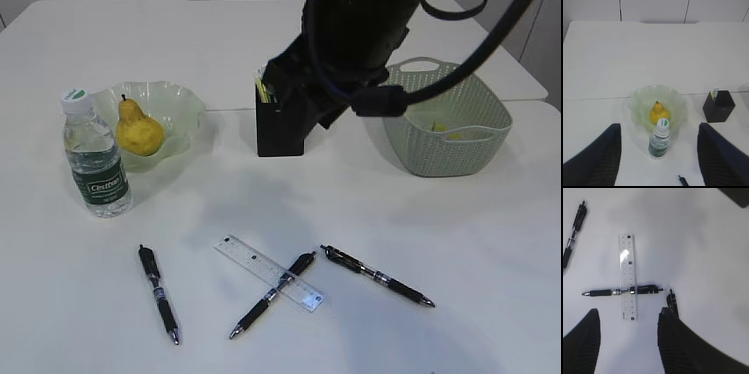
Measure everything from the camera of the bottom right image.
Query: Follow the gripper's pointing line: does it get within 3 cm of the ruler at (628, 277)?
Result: nope
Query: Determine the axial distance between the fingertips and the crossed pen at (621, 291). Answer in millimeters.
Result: 199 mm
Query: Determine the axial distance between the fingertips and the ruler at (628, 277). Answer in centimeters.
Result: 21.0 cm
